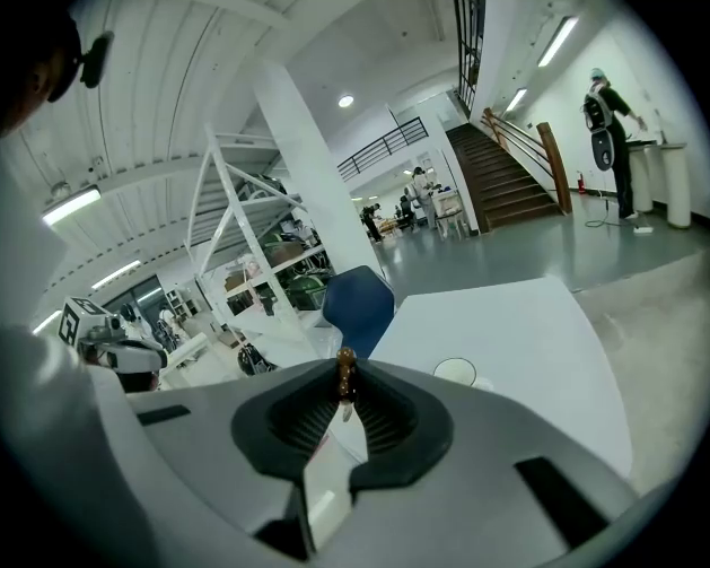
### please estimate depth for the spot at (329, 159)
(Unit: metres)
1.027 metres

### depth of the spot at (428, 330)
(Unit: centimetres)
53.1 centimetres

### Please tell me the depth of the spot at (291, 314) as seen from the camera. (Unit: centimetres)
93.5 centimetres

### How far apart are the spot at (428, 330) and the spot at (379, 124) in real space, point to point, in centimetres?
716.7 centimetres

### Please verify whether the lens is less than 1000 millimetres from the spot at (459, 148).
no

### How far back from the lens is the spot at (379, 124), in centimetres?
469.2 centimetres

